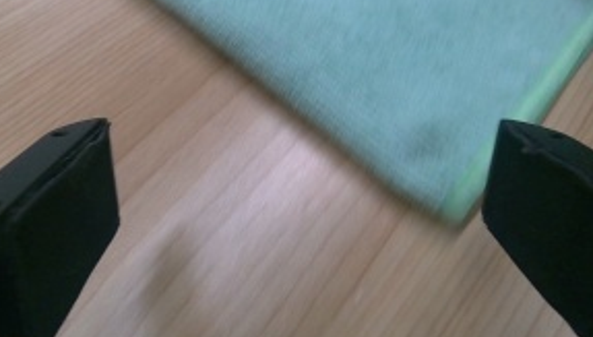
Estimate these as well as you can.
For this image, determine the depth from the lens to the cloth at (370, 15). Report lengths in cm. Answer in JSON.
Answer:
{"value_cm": 15.2}
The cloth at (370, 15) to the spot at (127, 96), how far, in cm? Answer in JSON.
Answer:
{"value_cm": 8.6}
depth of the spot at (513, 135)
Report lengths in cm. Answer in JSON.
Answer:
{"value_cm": 9.0}
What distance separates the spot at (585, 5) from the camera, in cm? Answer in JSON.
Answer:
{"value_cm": 15.7}
